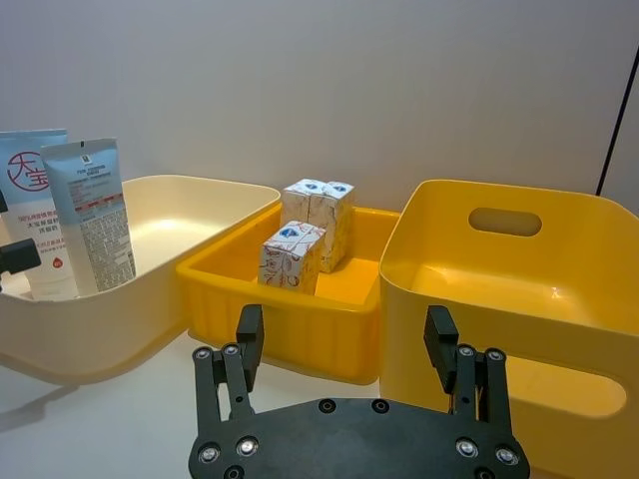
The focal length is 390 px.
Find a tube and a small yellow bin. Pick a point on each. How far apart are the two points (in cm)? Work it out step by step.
Tube: pixel (83, 169), depth ~ 32.5 cm
Small yellow bin: pixel (322, 334), depth ~ 30.6 cm
Offset in the image plane ~ 24.0 cm
Depth offset = 32.5 - 30.6 = 1.9 cm
Straight-line distance = sqrt(offset in the image plane**2 + depth offset**2) = sqrt(24.0**2 + 1.9**2) = 24.1 cm
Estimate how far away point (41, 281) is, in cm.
39.9
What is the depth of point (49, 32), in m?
0.61
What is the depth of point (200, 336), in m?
0.36
